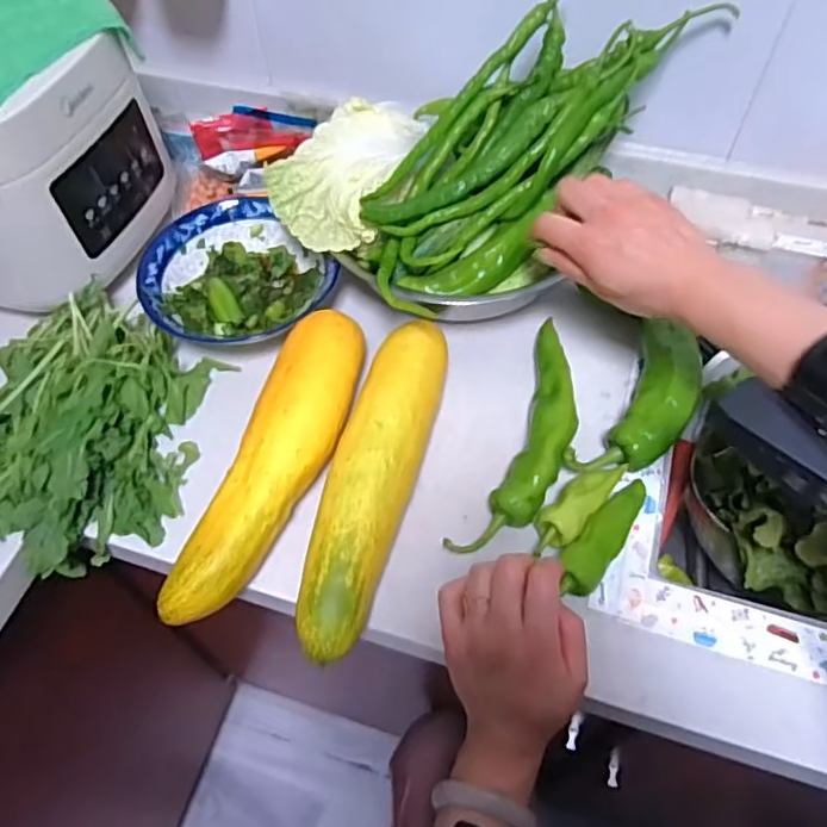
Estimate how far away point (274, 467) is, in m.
0.470
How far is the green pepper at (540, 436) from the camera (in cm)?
53.2
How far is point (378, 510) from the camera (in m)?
0.470
